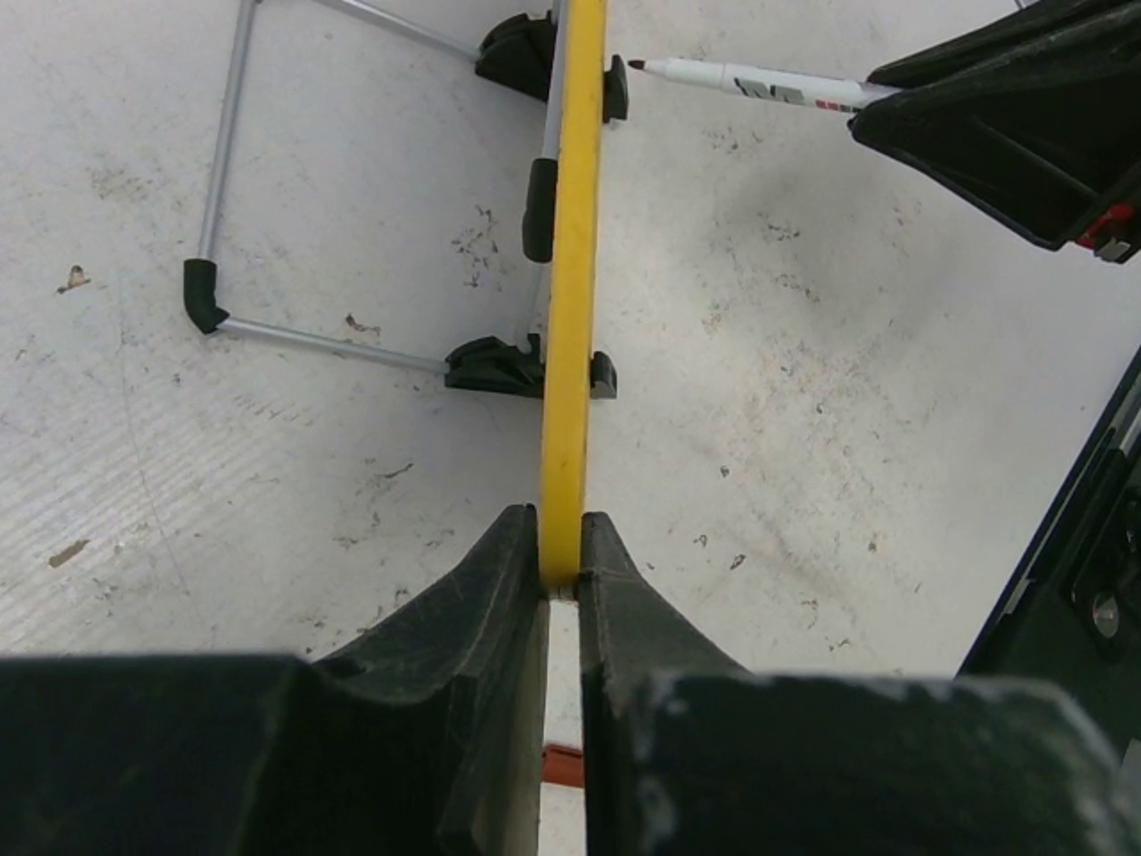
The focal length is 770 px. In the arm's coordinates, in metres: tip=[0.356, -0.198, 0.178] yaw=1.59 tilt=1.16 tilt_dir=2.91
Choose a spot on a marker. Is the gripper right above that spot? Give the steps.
Marker: pixel (826, 93)
Where the gripper would land: (359, 558)
Offset right in the image ≈ 0.116 m
Offset up in the image ≈ 0.157 m
Image right, in the arm's axes = (cos(yaw), sin(yaw)) = (cos(1.59), sin(1.59)) = (-0.019, 1.000)
Image up, in the arm's axes = (-sin(yaw), cos(yaw)) = (-1.000, -0.019)
Move = offset right × image right + offset up × image up = 0.116 × (-0.019, 1.000) + 0.157 × (-1.000, -0.019) = (-0.159, 0.113) m
Goal = tip + move = (0.356, -0.198) + (-0.159, 0.113) = (0.197, -0.085) m
Distance to move = √((-0.159)² + 0.113²) = 0.195 m
Lined up (within 0.02 m)? 0.195 ≥ 0.02, so no
